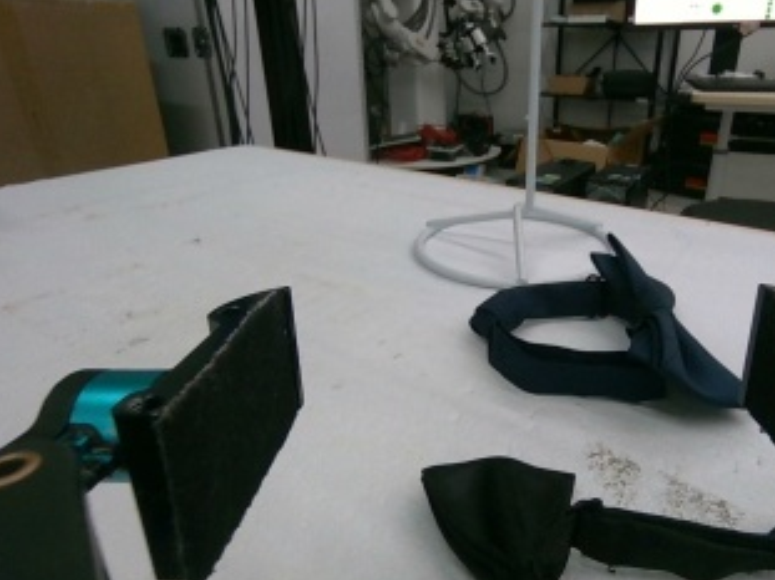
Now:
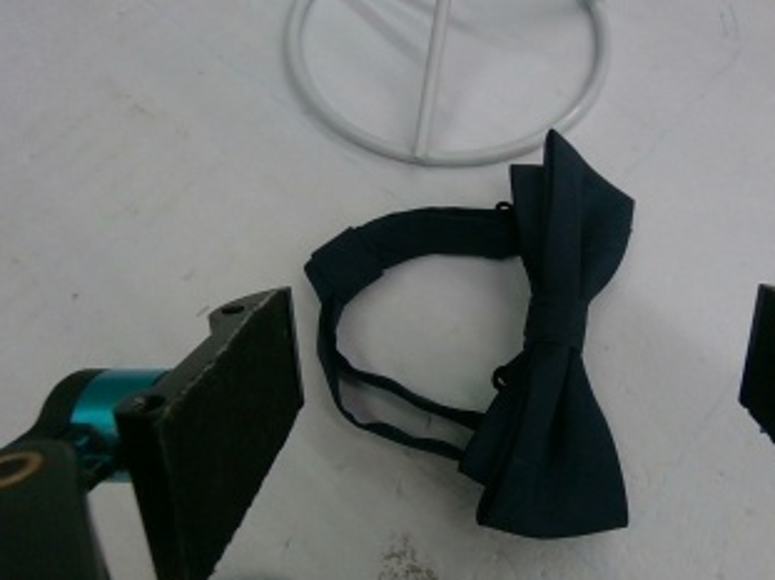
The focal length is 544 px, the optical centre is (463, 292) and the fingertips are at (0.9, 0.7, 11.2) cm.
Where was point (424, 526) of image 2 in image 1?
[611, 437]
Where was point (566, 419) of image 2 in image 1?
[687, 344]
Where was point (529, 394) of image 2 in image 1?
[660, 329]
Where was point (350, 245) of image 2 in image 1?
[504, 297]
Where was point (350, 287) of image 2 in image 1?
[509, 321]
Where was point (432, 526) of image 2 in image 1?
[617, 437]
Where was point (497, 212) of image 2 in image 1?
[589, 281]
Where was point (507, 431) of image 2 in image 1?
[652, 348]
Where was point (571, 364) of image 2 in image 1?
[674, 321]
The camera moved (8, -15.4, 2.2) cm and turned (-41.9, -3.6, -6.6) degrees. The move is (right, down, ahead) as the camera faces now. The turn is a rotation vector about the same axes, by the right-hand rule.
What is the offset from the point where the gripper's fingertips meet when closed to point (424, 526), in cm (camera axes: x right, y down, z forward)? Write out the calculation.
Same point in image 1: (611, 437)
Lens distortion: small
Without the rotation = (611, 437) rotated by (41.9, 3.6, 6.6) degrees = (668, 36)
Parallax in y = 36 − 526 = -490 px
Pixels from centre = 36 − 292 = -256 px
Depth = (focal length × move down − pixels from centre × move ahead) / parallax = (544 × (-15.4) − (-256) × 2.2) / (-490) = (-8377.6 − (-563.2)) / (-490) = -7814.4 / (-490) = 15.9 cm
Right of the camera = (x − centre x) × depth / focal length = (424 − 463) × 15.9 / 544 = -1.1 cm
Down from the camera = (y − centre y) × depth / focal length = (526 − 292) × 15.9 / 544 = 6.8 cm
From the fingertips = (right, down, depth) − fingertips = (-1.1, 6.8, 15.9) − (0.9, 0.7, 11.2) = (-2.0, 6.1, 4.7) cm
Between the fingers? no
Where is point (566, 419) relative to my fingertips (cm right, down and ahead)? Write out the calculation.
Same point in image 1: (687, 344)
Lens distortion: small
Without the rotation = (687, 344) rotated by (41.9, 3.6, 6.6) degrees = (802, -75)
Parallax in y = -75 − 419 = -494 px
Pixels from centre = -75 − 292 = -367 px
Depth = (focal length × move down − pixels from centre × move ahead) / parallax = (544 × (-15.4) − (-367) × 2.2) / (-494) = (-8377.6 − (-807.4)) / (-494) = -7570.2 / (-494) = 15.3 cm
Right of the camera = (x − centre x) × depth / focal length = (566 − 463) × 15.3 / 544 = 2.9 cm
Down from the camera = (y − centre y) × depth / focal length = (419 − 292) × 15.3 / 544 = 3.6 cm
From the fingertips = (right, down, depth) − fingertips = (2.9, 3.6, 15.3) − (0.9, 0.7, 11.2) = (2.0, 2.9, 4.1) cm
Between the fingers? no
